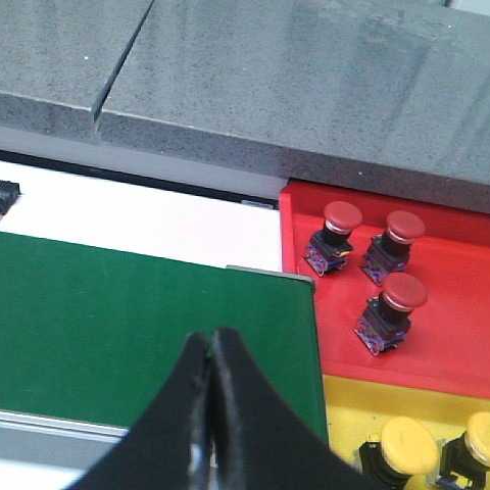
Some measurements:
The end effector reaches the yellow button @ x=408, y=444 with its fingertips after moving 12.7 cm to the right, 17.3 cm down and 16.3 cm forward.
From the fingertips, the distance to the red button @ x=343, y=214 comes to 39.8 cm.
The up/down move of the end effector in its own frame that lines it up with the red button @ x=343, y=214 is 8.4 cm down.
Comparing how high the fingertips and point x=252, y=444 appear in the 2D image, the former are higher.
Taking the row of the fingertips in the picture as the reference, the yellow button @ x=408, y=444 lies below it.
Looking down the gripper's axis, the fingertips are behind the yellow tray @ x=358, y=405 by 24.8 cm.
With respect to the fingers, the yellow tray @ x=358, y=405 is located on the right.
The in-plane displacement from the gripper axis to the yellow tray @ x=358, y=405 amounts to 12.2 cm to the right and 21.2 cm down.
